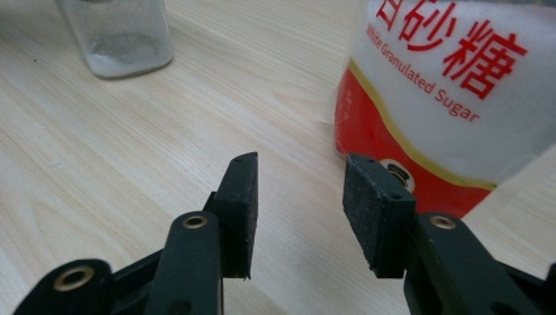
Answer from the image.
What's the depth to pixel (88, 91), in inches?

That's 8.9 inches.

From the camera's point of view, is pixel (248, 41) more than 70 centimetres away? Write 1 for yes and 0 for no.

0

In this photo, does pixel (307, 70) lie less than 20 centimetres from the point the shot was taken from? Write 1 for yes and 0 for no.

0

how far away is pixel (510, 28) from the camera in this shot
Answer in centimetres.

Its depth is about 9.3 centimetres.

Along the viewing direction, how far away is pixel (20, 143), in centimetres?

Maybe 18.8 centimetres.

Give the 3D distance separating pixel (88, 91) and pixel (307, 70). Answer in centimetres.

They're about 19.2 centimetres apart.

